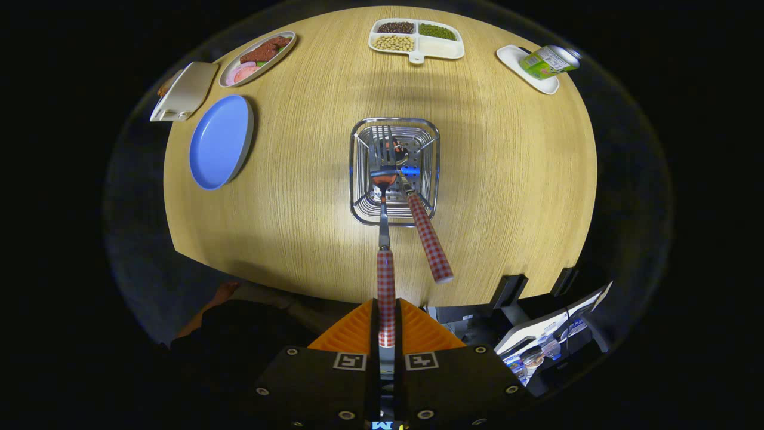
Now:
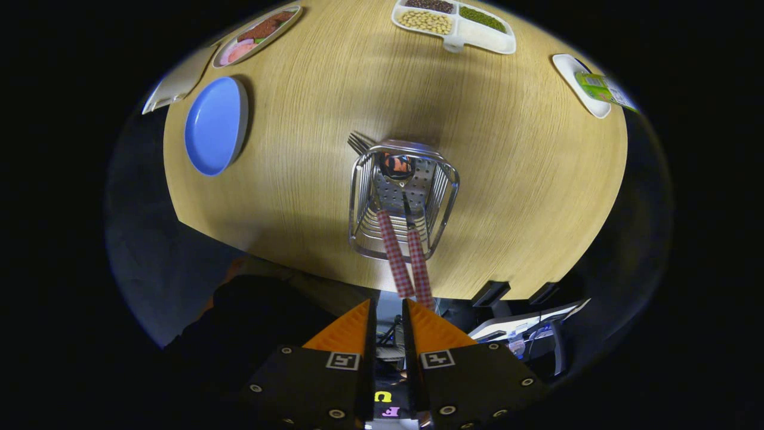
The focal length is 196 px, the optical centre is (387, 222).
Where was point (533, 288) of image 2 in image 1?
[551, 278]
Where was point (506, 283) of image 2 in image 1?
[522, 275]
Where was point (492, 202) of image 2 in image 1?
[481, 185]
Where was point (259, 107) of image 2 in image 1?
[263, 123]
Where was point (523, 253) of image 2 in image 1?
[528, 236]
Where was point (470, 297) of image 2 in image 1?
[488, 300]
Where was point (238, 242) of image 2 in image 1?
[233, 265]
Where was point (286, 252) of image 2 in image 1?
[283, 272]
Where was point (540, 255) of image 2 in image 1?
[546, 237]
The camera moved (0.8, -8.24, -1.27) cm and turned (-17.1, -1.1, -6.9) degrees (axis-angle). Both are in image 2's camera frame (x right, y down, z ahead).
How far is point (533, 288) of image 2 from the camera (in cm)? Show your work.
Match in image 1: (551, 278)
Lens distortion: too large to triangulate
Depth: about 31.8 cm
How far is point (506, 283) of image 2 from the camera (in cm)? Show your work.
Match in image 1: (522, 275)
Lens distortion: too large to triangulate
Depth: about 30.6 cm
